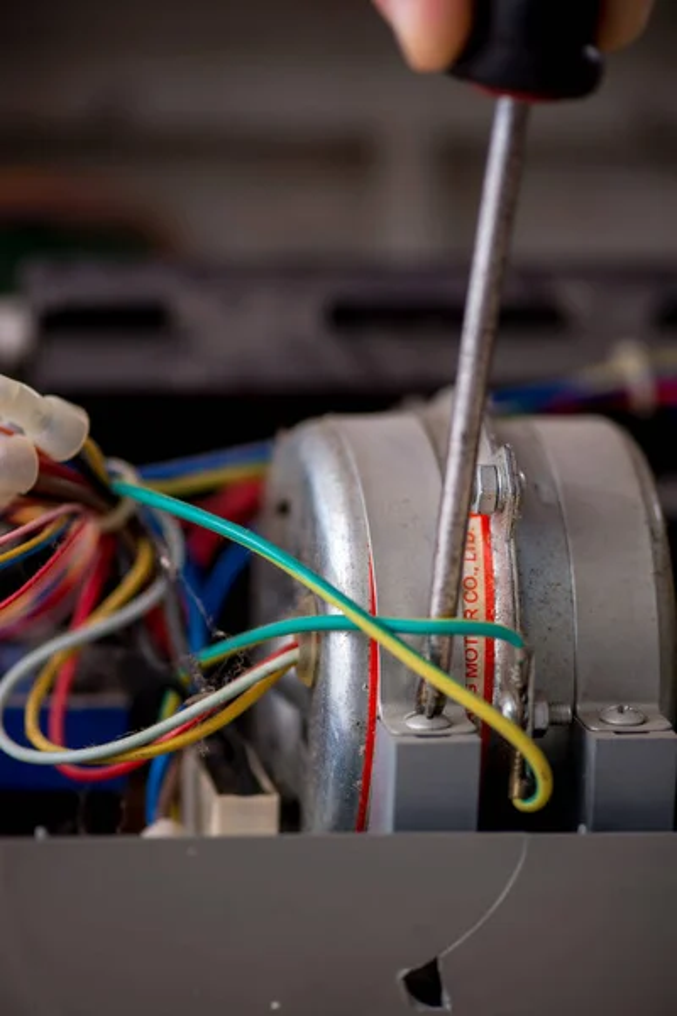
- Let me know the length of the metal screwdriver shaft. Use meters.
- 0.099 m
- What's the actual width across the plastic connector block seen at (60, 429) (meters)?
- 0.011 m
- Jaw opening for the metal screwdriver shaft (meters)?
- 0.005 m
